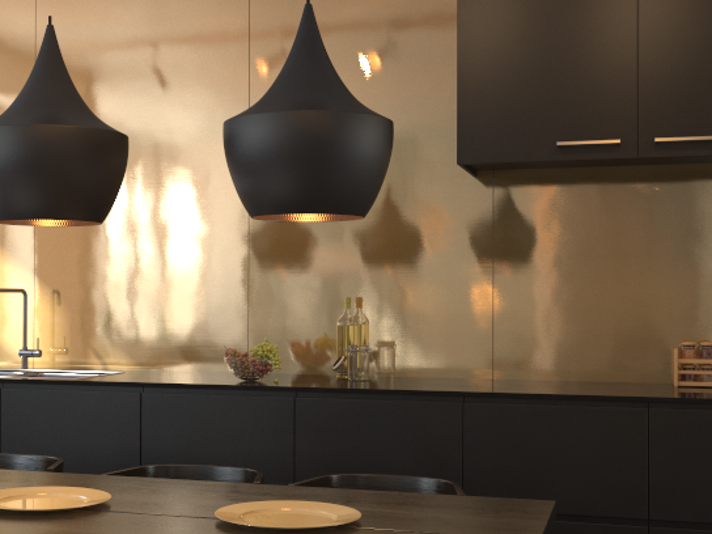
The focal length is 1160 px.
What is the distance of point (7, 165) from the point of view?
2773mm

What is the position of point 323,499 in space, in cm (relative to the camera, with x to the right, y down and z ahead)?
(-9, 62, 310)

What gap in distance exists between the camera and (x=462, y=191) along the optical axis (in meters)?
4.92

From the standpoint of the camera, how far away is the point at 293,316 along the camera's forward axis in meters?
5.08

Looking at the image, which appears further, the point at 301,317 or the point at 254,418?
the point at 301,317

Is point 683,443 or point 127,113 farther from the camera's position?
point 127,113

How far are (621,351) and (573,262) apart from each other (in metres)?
0.40

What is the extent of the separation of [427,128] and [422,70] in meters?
0.25

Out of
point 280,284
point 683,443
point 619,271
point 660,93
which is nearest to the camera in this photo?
point 683,443

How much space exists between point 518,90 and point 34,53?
2.38 meters

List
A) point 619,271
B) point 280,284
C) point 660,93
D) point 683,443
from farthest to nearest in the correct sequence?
point 280,284, point 619,271, point 660,93, point 683,443

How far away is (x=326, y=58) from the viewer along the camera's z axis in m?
2.78

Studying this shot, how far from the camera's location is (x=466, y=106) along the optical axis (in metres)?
4.45

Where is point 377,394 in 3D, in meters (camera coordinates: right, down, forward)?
(0.08, 0.47, 4.29)

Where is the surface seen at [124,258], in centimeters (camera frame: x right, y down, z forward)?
(-106, -4, 527)

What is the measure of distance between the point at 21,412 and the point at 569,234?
2.35 m

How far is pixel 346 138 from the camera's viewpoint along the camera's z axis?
262cm

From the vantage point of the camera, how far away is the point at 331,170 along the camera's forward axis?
2627 millimetres

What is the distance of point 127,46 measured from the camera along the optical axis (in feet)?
17.4

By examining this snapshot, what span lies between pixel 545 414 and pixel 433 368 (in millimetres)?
875

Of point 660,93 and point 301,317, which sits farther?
point 301,317

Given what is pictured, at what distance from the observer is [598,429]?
4.08 meters

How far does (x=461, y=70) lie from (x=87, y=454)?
82.5 inches
